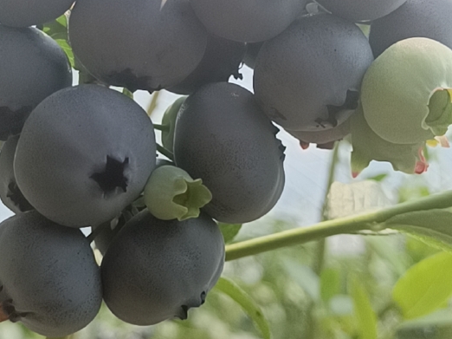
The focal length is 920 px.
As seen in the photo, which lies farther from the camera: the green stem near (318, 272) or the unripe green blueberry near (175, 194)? Probably the green stem.
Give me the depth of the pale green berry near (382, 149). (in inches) Approximately 4.5 inches.
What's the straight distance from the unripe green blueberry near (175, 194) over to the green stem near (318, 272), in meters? It comes to 0.164 meters.
